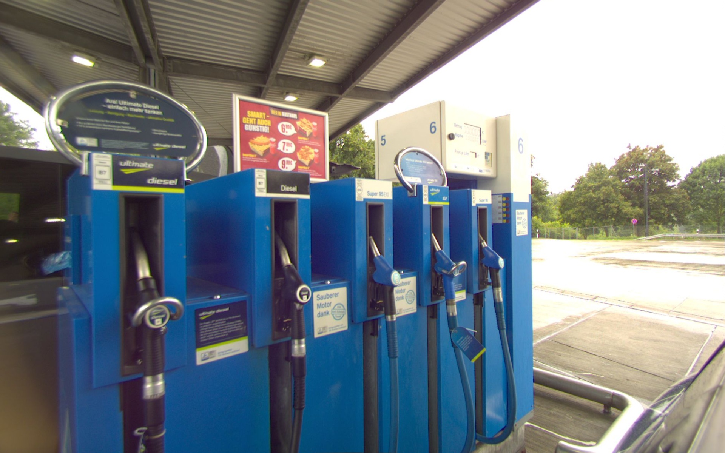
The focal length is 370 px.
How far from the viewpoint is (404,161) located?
6.04 ft

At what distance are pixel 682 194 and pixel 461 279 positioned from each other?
53.6m

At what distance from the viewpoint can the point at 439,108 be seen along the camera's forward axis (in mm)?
1868

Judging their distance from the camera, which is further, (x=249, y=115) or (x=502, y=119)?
(x=502, y=119)

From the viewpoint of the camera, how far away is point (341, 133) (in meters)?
1.58

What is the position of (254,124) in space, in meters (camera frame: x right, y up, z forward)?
(-0.37, 0.34, 1.36)

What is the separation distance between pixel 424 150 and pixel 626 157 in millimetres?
60168

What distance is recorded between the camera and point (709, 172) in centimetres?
4907

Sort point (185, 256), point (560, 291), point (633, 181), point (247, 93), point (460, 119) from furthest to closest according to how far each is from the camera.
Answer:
point (633, 181) → point (560, 291) → point (185, 256) → point (460, 119) → point (247, 93)

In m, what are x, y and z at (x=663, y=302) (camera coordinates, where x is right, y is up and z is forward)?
(5.84, -1.47, 7.15)

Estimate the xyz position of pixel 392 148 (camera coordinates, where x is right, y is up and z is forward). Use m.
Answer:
(0.20, 0.41, 2.17)

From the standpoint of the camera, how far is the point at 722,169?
47478 mm

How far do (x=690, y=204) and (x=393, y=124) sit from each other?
61416 millimetres

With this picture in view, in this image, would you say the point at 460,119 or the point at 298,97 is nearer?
the point at 298,97

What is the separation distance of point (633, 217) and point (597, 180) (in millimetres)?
6322

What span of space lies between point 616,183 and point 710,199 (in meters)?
17.0

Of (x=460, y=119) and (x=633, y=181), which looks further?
(x=633, y=181)

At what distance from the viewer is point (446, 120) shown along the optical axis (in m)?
1.84

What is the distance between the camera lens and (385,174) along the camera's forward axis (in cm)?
170

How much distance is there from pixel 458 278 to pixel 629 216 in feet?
166

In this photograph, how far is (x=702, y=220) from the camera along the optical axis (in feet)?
160

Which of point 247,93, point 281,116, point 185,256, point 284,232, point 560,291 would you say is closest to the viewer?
point 281,116

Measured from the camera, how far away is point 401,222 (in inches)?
68.0
